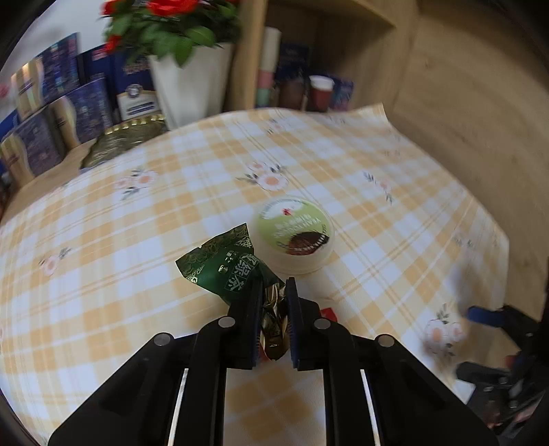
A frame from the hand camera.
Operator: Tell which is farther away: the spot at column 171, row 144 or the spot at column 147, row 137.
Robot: spot at column 147, row 137
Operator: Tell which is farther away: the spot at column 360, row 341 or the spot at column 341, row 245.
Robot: spot at column 341, row 245
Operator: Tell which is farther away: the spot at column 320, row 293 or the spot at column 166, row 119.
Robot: spot at column 166, row 119
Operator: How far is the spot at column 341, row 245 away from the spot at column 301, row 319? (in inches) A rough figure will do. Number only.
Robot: 6
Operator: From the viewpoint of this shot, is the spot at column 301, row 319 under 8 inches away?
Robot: Yes.
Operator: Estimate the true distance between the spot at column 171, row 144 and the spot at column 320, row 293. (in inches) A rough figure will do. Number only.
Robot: 12
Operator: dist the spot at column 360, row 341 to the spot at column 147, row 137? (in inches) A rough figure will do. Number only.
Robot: 20
